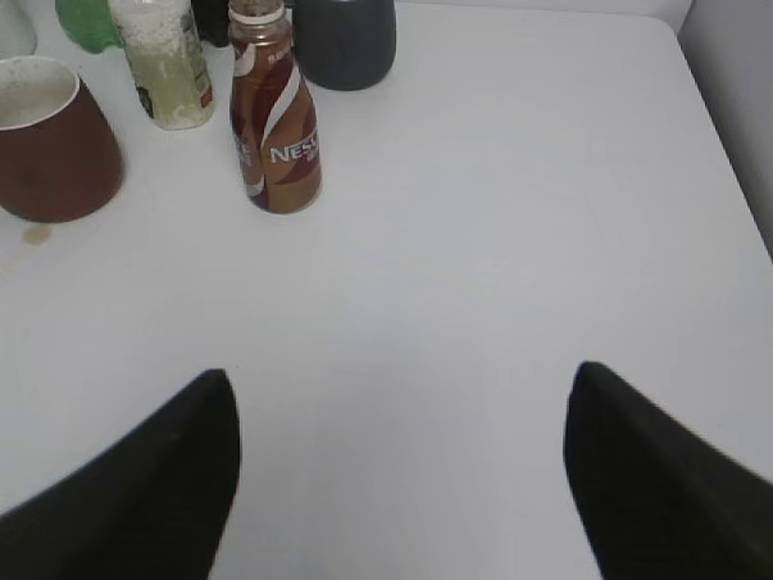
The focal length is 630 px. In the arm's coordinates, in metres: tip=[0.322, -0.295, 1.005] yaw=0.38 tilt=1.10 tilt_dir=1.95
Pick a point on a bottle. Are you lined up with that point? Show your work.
Bottle: at (272, 103)
Spot straight below the gripper: below the picture
Gap right in the picture ≈ -0.076 m
Gap up in the picture ≈ 0.275 m
Picture right, in the arm's axes = (cos(yaw), sin(yaw)) = (cos(0.38), sin(0.38)) = (0.929, 0.371)
Picture up, in the arm's axes = (-sin(yaw), cos(yaw)) = (-0.371, 0.929)
Move = gap right · picture right + gap up · picture up = -0.076 · (0.929, 0.371) + 0.275 · (-0.371, 0.929) = (-0.173, 0.227) m
Goal = tip + move = (0.322, -0.295) + (-0.173, 0.227) = (0.149, -0.068) m
Distance to move = √((-0.173)² + 0.227²) = 0.285 m
Lined up (within 0.02 m)? 0.285 ≥ 0.02, so no
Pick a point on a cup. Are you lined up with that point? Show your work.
Cup: at (60, 159)
Spot straight below the gripper: below the picture
Gap right in the picture ≈ -0.213 m
Gap up in the picture ≈ 0.263 m
Picture right, in the arm's axes = (cos(yaw), sin(yaw)) = (cos(0.38), sin(0.38)) = (0.929, 0.371)
Picture up, in the arm's axes = (-sin(yaw), cos(yaw)) = (-0.371, 0.929)
Move = gap right · picture right + gap up · picture up = -0.213 · (0.929, 0.371) + 0.263 · (-0.371, 0.929) = (-0.295, 0.165) m
Goal = tip + move = (0.322, -0.295) + (-0.295, 0.165) = (0.027, -0.130) m
Distance to move = √((-0.295)² + 0.165²) = 0.338 m
Lined up (within 0.02 m)? 0.338 ≥ 0.02, so no
